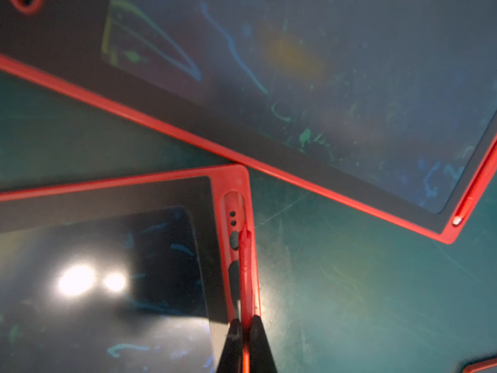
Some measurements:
> How far is the dark writing tablet near (79, 190) from the end of the gripper fingers in millimeters? Answer in JSON.
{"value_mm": 81}
> the thin red stylus near (245, 258) relative to the jaws, all three axes please
[millimeters] Answer in JSON. Use signs: + is right and down and forward.
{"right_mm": 0, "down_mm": -34, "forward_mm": 1}
